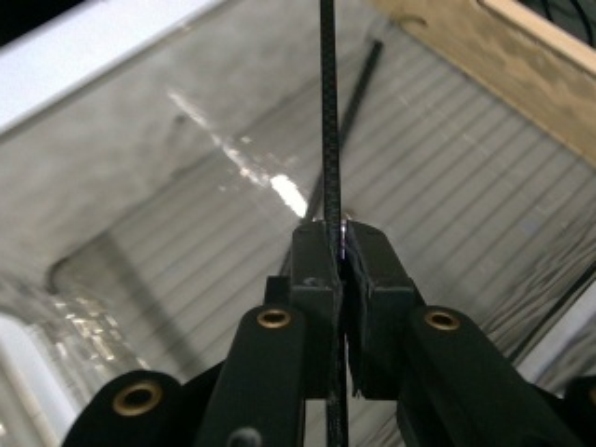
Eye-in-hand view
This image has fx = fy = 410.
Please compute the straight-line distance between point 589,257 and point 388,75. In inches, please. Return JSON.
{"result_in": 6}

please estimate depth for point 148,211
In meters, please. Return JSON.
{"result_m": 0.20}

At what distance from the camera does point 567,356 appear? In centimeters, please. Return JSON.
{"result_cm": 17}

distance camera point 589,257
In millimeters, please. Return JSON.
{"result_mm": 121}

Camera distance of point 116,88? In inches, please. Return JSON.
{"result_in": 6}

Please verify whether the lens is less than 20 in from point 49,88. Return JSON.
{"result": true}

